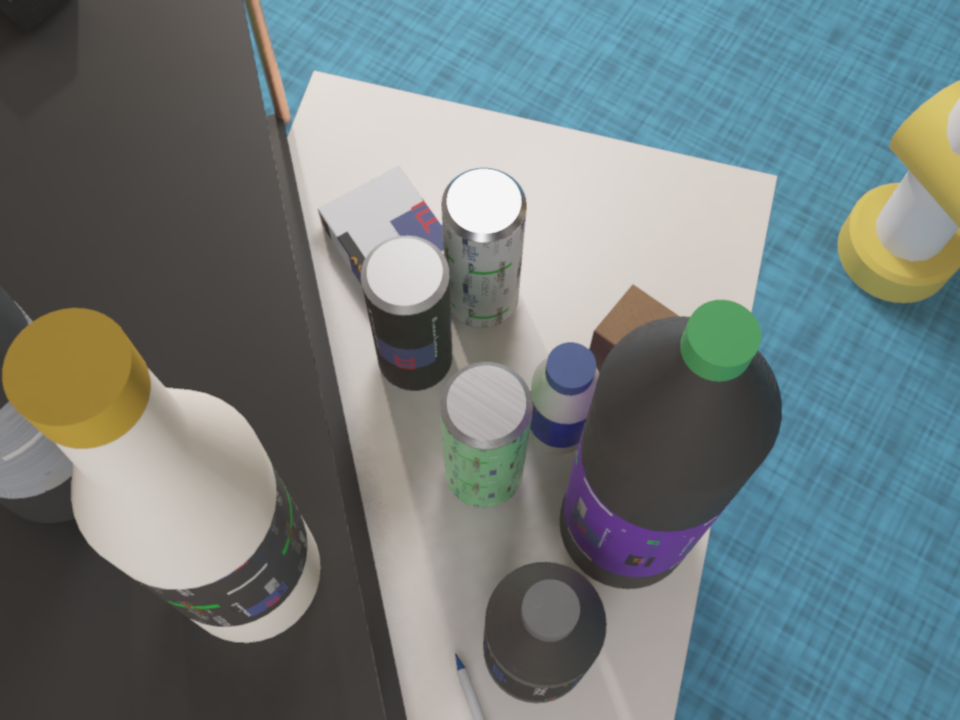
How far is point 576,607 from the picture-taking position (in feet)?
1.86

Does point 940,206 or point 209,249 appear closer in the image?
point 209,249

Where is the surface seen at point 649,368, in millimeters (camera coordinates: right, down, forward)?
(75, 4, 484)

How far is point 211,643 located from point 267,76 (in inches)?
18.47

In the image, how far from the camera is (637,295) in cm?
72.6

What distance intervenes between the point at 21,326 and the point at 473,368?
0.29 m

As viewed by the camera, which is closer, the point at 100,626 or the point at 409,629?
the point at 100,626

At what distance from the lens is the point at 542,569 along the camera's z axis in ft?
2.01

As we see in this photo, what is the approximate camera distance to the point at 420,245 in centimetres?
66.0

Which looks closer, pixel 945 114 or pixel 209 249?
pixel 209 249

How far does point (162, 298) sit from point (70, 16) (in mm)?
179

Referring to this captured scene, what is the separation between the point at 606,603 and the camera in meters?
0.71

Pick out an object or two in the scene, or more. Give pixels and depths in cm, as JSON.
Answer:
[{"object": "can", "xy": [485, 432], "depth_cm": 61.5}]

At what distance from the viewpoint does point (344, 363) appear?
2.544ft

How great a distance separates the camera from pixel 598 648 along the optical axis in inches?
23.64

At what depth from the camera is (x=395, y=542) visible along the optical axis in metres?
0.73

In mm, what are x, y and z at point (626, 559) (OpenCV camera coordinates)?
(86, 116, 641)

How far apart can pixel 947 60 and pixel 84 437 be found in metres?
0.82
